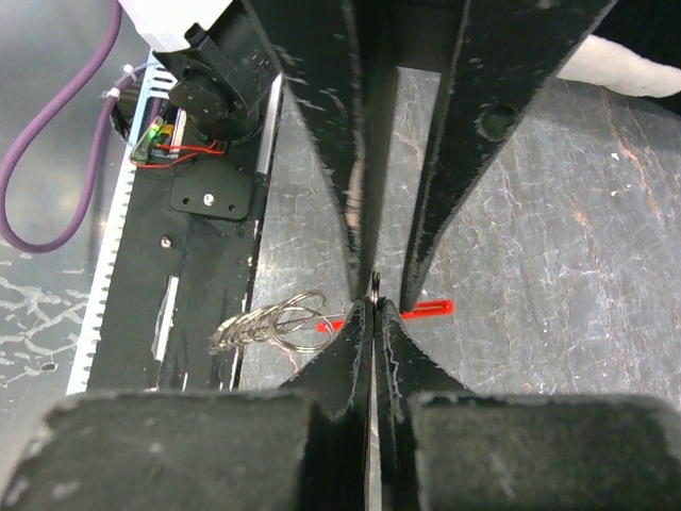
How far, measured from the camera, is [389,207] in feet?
1.495

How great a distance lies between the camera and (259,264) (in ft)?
1.405

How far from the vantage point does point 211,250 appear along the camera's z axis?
423 millimetres

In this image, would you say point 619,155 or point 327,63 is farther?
point 619,155

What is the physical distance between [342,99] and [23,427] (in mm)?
405

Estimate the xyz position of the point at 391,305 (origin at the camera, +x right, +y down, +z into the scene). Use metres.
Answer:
(0.015, 0.015, 0.136)

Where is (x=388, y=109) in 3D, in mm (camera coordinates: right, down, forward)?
(13, -39, 123)

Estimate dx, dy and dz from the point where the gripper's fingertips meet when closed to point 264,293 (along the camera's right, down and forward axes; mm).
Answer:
(-79, 17, 274)

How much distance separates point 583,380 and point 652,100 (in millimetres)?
348

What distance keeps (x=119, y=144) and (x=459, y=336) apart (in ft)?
1.188

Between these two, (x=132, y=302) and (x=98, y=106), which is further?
(x=98, y=106)

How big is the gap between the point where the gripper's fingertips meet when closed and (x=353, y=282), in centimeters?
1.2

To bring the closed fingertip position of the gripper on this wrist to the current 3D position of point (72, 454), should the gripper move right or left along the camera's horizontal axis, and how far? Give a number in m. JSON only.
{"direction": "left", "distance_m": 0.029}

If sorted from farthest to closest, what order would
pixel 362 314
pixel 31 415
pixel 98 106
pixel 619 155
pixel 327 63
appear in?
pixel 619 155, pixel 98 106, pixel 31 415, pixel 362 314, pixel 327 63

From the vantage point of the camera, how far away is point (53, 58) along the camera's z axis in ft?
1.461

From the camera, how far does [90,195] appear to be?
0.420 m

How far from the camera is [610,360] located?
45.0 cm

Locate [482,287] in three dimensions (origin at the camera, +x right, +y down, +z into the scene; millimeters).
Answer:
(143, 32, 450)

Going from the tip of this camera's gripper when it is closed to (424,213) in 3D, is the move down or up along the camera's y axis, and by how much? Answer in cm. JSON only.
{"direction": "up", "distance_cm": 2.8}

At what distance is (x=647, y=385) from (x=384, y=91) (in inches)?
19.22

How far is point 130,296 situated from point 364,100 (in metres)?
0.364

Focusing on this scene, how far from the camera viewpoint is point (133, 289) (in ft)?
1.335

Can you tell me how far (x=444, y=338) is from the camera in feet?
1.423

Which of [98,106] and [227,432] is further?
[98,106]

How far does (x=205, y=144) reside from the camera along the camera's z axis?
0.434 meters

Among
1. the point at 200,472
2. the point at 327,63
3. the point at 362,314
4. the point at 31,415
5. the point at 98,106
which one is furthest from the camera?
the point at 98,106

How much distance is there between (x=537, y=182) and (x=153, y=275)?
39.5cm
